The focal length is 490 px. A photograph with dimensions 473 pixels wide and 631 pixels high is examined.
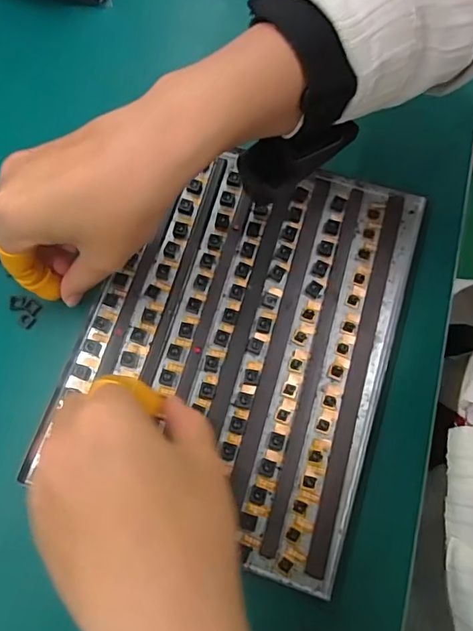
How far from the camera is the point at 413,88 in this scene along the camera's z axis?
0.26 metres

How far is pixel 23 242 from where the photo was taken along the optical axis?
236 millimetres

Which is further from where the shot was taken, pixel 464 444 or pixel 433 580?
pixel 433 580

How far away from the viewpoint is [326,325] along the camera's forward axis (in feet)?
1.01

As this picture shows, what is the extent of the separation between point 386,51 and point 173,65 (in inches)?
9.51

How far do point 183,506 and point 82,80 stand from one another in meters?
0.39

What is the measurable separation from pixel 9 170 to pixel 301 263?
178mm

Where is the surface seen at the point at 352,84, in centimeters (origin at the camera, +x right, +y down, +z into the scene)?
(5.3, -10.8, 23.9)

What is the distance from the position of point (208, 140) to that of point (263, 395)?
5.74 inches

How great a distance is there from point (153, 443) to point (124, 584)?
4.8cm

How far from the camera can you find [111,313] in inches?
11.98

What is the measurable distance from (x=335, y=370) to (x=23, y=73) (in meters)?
0.36

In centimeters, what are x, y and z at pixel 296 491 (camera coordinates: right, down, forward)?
(3.2, 9.8, 27.7)

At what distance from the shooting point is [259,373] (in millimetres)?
296

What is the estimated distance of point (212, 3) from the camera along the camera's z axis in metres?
0.40

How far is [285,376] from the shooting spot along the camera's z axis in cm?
29.6

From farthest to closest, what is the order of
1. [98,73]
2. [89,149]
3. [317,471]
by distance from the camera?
[98,73]
[317,471]
[89,149]

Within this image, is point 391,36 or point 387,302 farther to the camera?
point 387,302

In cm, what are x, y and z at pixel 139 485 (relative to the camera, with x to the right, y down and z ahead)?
(-3.4, 5.9, 16.8)

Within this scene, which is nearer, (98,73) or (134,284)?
(134,284)

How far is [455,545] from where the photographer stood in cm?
23.9

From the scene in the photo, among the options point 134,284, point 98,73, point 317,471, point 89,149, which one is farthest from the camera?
point 98,73

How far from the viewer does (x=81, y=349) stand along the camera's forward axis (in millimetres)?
297
